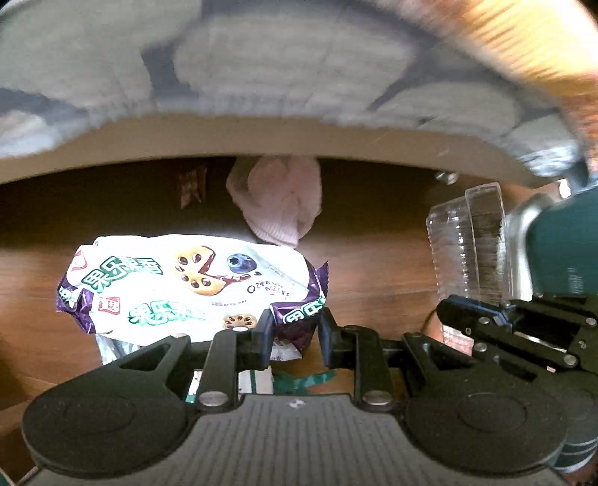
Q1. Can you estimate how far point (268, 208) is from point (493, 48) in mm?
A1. 287 mm

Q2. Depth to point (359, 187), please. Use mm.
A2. 427 mm

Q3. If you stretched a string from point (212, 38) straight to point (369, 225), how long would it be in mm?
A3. 373 mm

